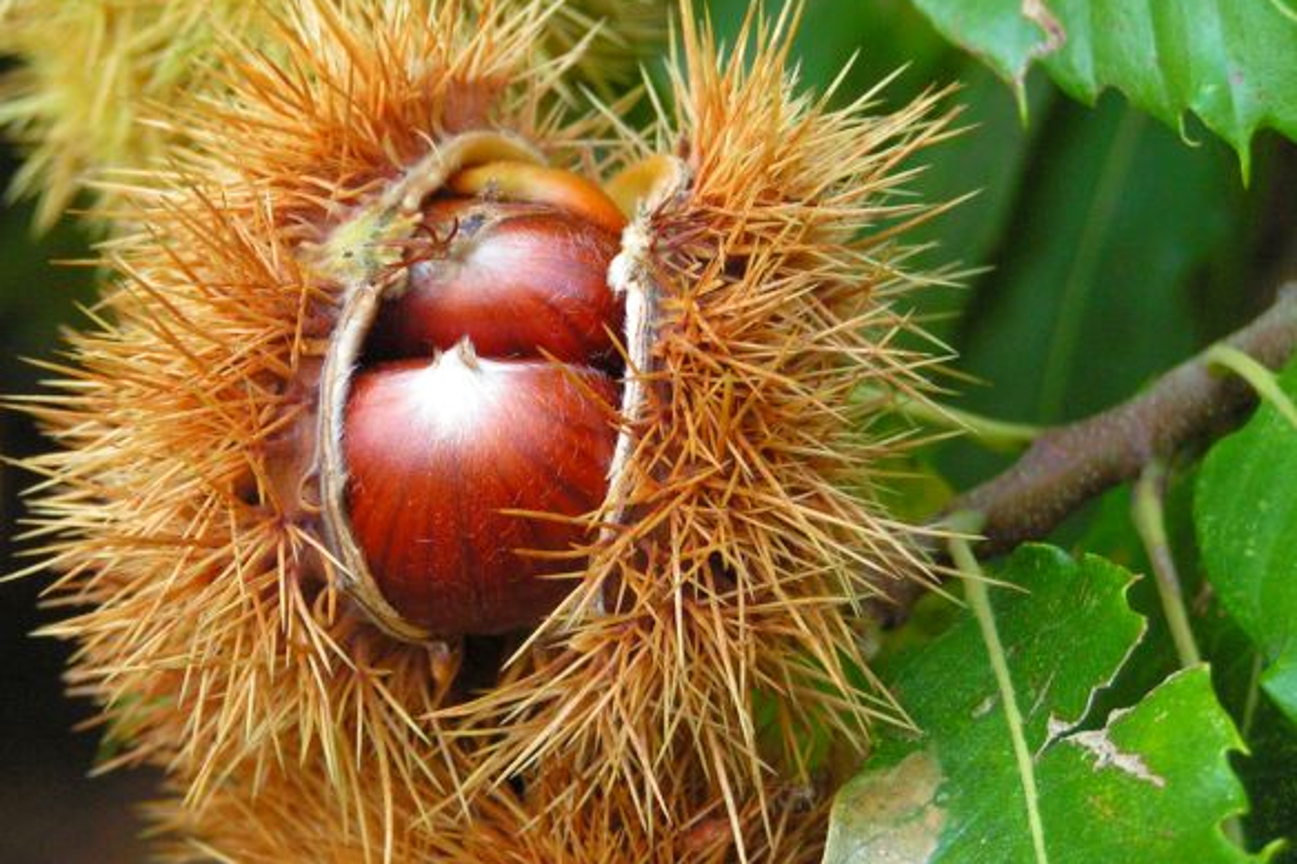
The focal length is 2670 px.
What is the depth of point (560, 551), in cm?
23.4
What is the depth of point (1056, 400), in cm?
34.5
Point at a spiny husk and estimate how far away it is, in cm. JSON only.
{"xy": [669, 531], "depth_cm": 23.2}
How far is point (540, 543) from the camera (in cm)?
23.7
